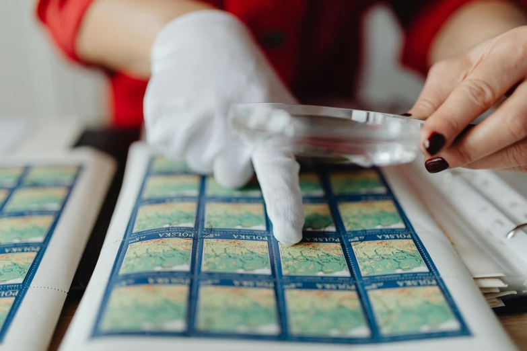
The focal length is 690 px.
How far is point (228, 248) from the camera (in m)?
0.360
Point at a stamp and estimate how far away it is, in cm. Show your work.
Position in the image: (412, 310)
Edges: (371, 306), (455, 316)
Apparent span = √((455 - 371)² + (316 - 306)²) = 85 px
Real span ≈ 3.9 cm
Depth = focal length × real span / apparent span = 690 × 3.9 / 85 = 31.7 cm
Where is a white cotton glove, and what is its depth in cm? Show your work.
Position in the image: (204, 103)
Edges: (172, 22), (291, 244)
Apparent span = √((291 - 172)² + (244 - 22)²) = 252 px
Real span ≈ 15.1 cm
Depth = focal length × real span / apparent span = 690 × 15.1 / 252 = 41.3 cm
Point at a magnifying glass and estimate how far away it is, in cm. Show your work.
Position in the image: (330, 132)
Edges: (229, 120), (418, 142)
Apparent span = √((418 - 229)² + (142 - 120)²) = 190 px
Real span ≈ 10.8 cm
Depth = focal length × real span / apparent span = 690 × 10.8 / 190 = 39.2 cm
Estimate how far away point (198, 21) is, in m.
0.427
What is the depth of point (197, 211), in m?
0.393
